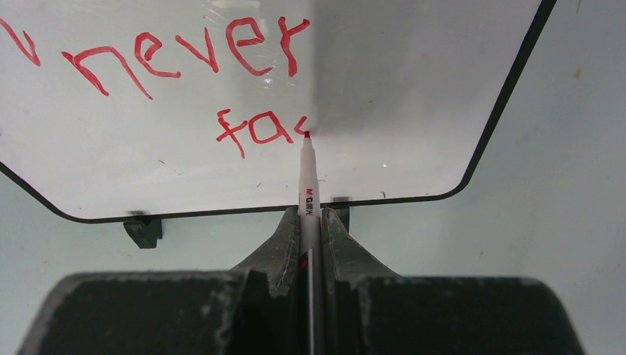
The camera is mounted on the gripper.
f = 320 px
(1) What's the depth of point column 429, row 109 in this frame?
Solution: 18 centimetres
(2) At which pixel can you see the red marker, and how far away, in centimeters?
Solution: column 307, row 177, 15 centimetres
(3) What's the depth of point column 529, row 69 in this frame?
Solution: 25 centimetres
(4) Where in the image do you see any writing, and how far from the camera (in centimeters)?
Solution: column 178, row 75, 16 centimetres
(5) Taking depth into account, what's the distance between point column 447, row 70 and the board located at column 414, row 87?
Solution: 2 centimetres
